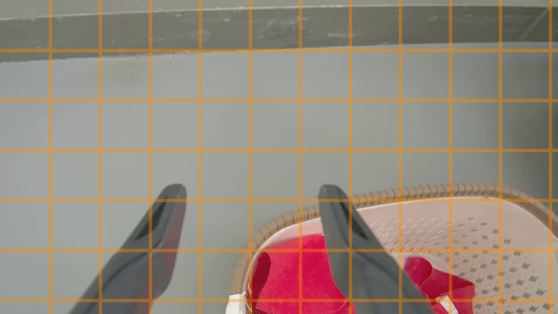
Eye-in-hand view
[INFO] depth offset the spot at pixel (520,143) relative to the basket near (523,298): 18.9 cm
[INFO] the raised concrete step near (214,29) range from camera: 50.5 cm
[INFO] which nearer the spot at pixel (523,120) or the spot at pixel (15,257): the spot at pixel (15,257)
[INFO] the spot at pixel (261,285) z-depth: 26.2 cm
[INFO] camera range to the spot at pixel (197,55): 53.0 cm
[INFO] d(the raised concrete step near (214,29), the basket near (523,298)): 49.2 cm
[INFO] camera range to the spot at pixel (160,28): 48.6 cm
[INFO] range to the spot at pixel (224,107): 48.4 cm
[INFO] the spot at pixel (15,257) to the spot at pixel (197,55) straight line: 37.4 cm
